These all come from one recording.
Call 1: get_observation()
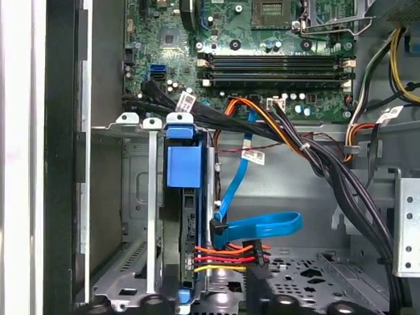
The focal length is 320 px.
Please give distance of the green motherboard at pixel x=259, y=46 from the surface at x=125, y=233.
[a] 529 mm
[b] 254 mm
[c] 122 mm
b
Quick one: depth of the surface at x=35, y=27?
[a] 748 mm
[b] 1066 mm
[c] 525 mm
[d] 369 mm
d
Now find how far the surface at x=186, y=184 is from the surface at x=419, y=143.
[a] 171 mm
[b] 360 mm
a
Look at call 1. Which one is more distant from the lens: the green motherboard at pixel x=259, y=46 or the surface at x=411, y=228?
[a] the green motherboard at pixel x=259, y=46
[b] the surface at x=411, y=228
a
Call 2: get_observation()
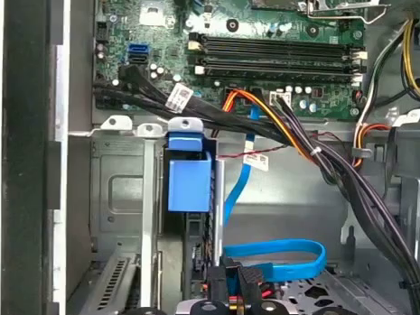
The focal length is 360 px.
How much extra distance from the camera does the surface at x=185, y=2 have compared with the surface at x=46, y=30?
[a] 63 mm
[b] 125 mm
b
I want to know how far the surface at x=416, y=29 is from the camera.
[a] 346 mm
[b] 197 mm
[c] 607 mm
a
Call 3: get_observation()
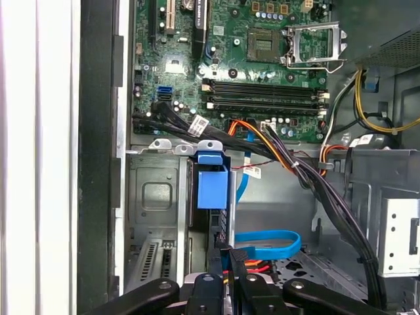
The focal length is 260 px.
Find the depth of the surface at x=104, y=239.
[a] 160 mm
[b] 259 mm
a
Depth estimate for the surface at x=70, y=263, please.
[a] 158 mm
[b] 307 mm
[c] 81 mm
a
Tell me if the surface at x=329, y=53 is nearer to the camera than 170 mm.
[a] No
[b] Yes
a
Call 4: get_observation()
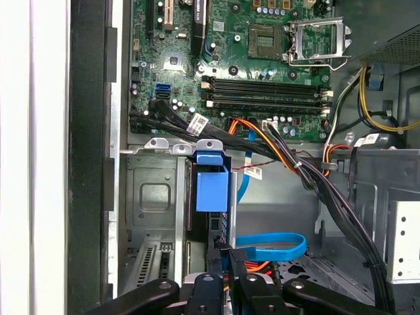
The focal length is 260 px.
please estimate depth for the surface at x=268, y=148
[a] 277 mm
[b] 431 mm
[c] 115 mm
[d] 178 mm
a
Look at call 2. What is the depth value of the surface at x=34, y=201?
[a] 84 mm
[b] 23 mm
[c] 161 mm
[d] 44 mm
c
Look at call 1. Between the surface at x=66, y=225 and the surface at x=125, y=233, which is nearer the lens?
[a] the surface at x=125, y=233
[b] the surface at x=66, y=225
b
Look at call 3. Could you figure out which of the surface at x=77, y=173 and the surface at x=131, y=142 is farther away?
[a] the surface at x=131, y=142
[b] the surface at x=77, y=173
a
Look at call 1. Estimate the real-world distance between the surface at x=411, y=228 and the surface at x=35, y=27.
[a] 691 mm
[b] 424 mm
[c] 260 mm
b
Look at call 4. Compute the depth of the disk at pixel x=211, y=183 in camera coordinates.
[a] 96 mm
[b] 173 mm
b
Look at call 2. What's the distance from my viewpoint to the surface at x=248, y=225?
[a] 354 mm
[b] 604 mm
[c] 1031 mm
a
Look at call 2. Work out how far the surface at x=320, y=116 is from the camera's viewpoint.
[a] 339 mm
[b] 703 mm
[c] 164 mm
a
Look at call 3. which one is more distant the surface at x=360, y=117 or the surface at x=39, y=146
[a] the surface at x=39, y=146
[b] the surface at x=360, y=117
b
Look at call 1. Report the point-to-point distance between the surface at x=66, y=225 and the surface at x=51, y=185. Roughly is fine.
26 mm.
